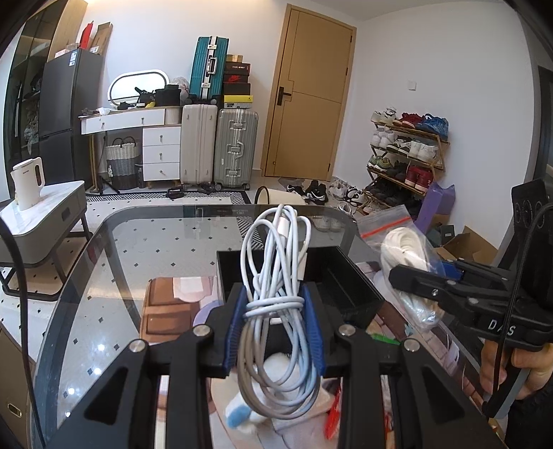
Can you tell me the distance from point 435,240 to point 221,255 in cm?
141.8

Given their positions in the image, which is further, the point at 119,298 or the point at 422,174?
the point at 422,174

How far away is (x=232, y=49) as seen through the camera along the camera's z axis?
1.687 m

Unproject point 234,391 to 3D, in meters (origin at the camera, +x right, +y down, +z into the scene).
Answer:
(-0.042, 0.168, 0.171)

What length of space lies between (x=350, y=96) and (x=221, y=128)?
165.2 centimetres

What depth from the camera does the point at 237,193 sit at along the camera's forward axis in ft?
6.373

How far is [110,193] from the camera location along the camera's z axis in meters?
1.604

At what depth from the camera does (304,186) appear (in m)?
2.373

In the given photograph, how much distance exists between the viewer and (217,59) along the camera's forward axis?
140.1 centimetres

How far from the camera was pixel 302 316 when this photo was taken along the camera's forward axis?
0.106m

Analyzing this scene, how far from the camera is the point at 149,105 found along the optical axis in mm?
1406

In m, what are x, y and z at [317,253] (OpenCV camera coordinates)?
(0.058, 0.040, 0.298)

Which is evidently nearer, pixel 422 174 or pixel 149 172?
pixel 422 174

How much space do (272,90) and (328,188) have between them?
128.0 centimetres

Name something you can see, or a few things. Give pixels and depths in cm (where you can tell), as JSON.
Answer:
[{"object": "open black box", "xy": [347, 280], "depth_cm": 28.0}, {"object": "coiled white cable", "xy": [276, 280]}, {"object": "glass tabletop", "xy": [133, 252]}]

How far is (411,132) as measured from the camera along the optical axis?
1.315 metres

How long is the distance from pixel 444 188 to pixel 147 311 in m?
1.825

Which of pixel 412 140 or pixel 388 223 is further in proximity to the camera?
pixel 412 140
